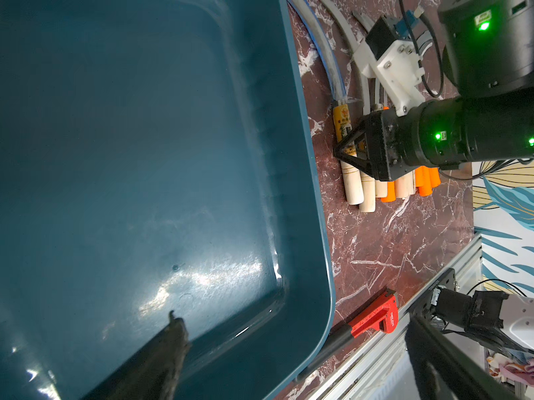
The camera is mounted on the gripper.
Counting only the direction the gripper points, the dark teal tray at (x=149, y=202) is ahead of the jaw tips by 10.4 cm.
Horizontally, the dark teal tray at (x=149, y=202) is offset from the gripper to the left.
